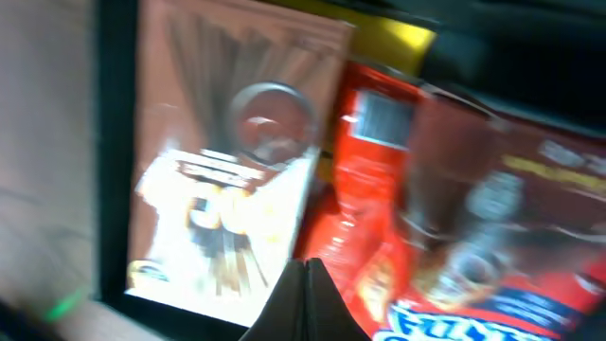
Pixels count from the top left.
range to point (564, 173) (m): 0.08
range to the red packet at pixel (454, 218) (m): 0.09
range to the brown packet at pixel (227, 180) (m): 0.13
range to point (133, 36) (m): 0.12
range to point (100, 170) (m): 0.14
